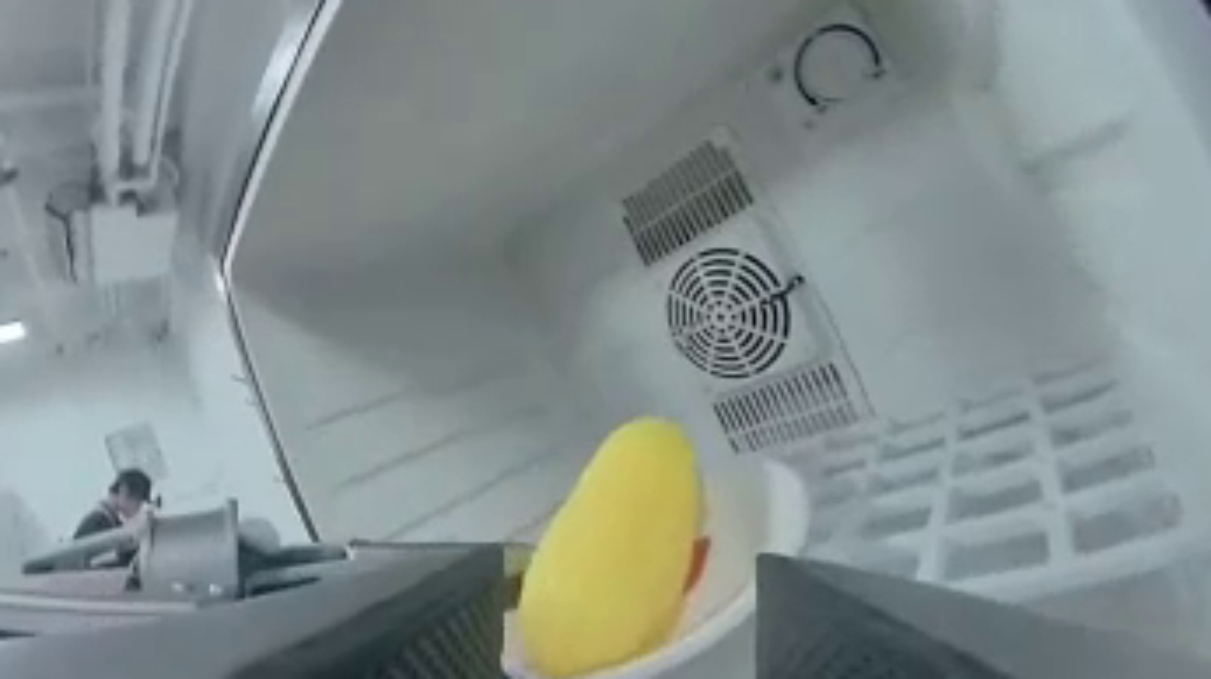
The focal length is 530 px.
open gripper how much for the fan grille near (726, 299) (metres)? 0.073 metres
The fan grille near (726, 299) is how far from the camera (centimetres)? 30.5 centimetres
